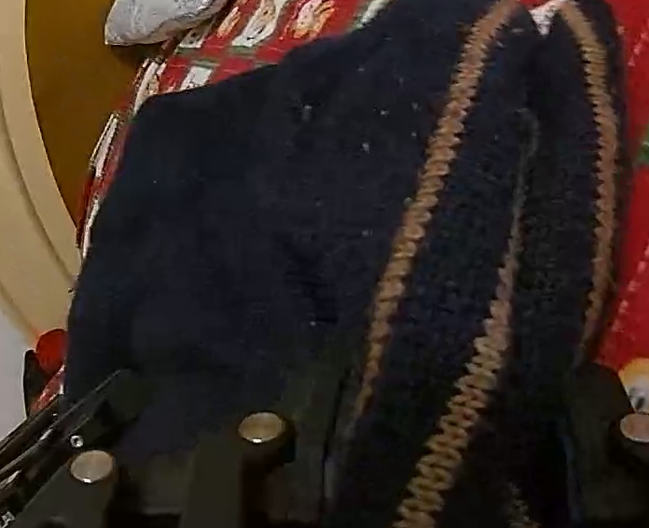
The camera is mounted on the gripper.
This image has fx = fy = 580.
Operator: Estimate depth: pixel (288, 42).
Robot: Roughly 34cm.
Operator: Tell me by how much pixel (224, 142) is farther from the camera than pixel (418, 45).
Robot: Roughly 7cm.
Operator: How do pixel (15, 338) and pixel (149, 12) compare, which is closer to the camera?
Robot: Pixel (149, 12).
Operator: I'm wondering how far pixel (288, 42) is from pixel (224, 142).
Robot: Roughly 18cm.
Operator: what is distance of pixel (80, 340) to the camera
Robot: Roughly 20cm.
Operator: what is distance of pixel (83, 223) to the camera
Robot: Roughly 77cm.
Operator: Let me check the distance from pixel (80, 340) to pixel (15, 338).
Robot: Roughly 80cm.
